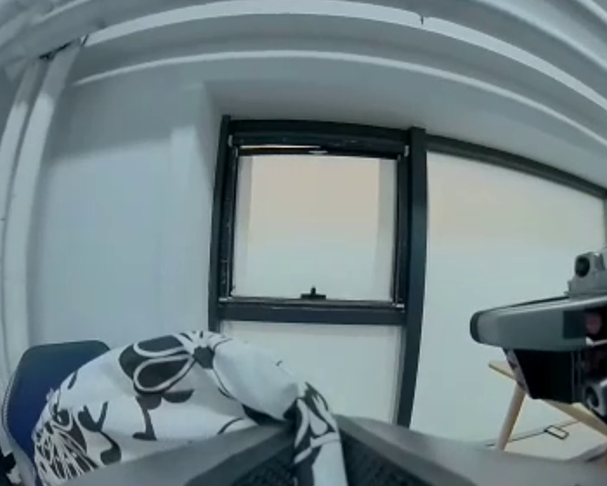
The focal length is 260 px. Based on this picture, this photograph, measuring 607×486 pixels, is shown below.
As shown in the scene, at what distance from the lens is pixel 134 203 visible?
92.1 cm

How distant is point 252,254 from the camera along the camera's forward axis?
3.999 feet

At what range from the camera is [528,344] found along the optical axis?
0.438ft

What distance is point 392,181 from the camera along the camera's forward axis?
1221 millimetres

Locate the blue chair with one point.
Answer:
[37, 384]

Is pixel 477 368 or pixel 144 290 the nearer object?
pixel 144 290

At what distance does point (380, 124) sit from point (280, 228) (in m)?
0.677

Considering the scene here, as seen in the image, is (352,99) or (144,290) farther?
(352,99)

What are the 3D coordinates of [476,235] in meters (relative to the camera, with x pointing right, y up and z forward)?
(0.839, 0.060, 1.141)

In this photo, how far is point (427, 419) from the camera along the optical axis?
1036 millimetres

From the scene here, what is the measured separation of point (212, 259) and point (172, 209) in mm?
312

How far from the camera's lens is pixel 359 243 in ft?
3.948

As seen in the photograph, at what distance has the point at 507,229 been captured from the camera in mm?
1141

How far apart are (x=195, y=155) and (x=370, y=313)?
0.969 meters

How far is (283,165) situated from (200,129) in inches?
16.30

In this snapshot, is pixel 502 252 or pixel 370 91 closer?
pixel 370 91

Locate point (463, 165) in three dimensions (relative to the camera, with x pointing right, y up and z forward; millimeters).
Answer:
(790, 408, 1179)

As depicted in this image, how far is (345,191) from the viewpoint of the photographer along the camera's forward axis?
1228 mm
